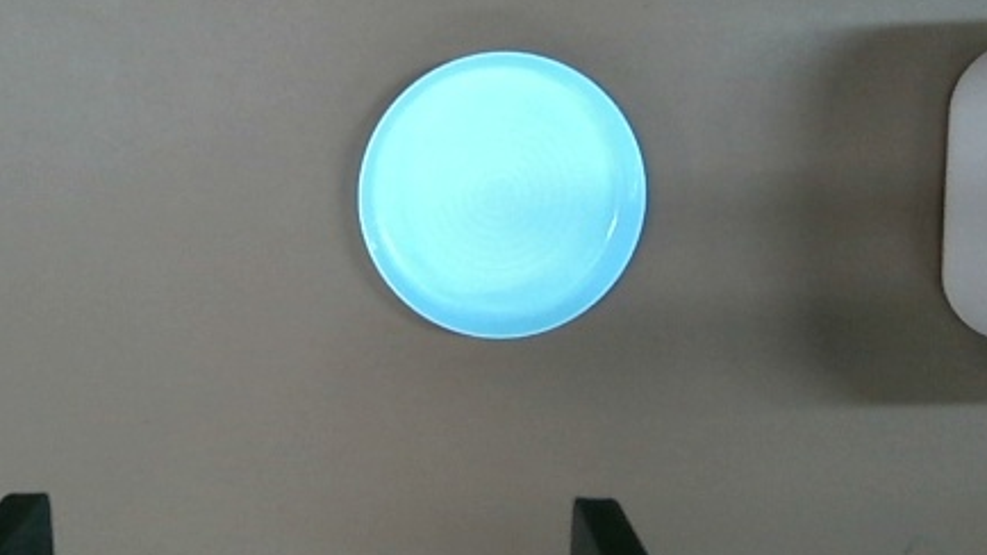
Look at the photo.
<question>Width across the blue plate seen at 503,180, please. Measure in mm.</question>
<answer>185 mm</answer>
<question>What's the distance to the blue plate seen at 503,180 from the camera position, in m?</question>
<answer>Its depth is about 0.584 m.</answer>
